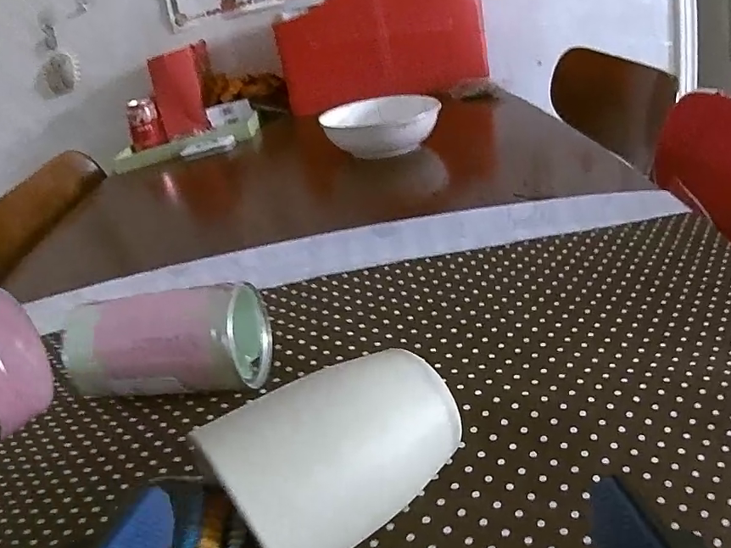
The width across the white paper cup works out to 7 cm.
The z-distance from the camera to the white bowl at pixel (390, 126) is 63 cm.
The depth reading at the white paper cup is 19 cm.
